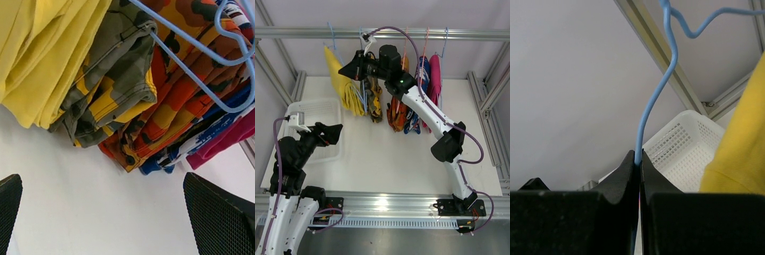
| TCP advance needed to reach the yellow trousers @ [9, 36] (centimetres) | 20 |
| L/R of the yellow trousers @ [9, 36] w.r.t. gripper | left |
